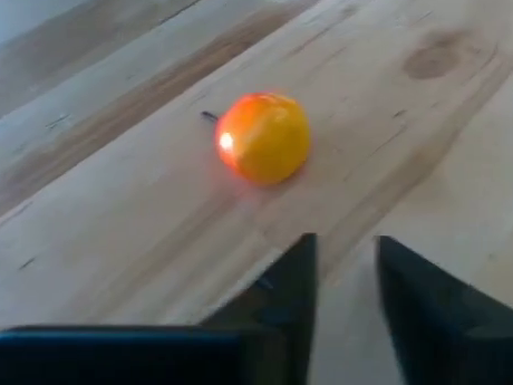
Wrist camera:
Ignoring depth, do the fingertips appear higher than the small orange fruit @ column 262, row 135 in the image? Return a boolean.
false

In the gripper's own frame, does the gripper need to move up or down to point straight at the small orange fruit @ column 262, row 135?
up

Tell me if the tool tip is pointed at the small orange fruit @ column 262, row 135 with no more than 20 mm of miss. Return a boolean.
false

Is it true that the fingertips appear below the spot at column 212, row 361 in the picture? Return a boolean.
false

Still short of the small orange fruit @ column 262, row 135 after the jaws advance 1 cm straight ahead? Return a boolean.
true

